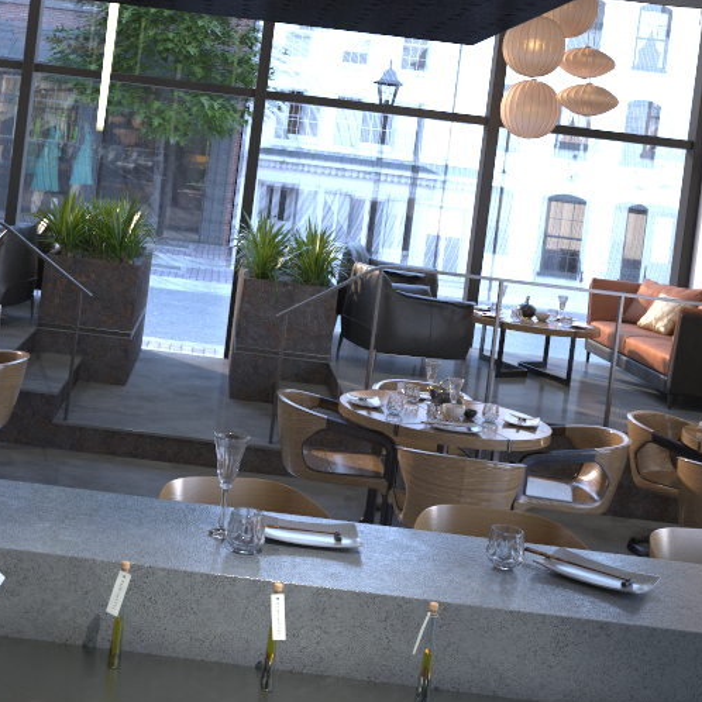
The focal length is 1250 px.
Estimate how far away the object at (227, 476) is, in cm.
282.6
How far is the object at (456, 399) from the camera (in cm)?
626.9
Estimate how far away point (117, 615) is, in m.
2.475
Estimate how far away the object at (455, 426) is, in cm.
612.5
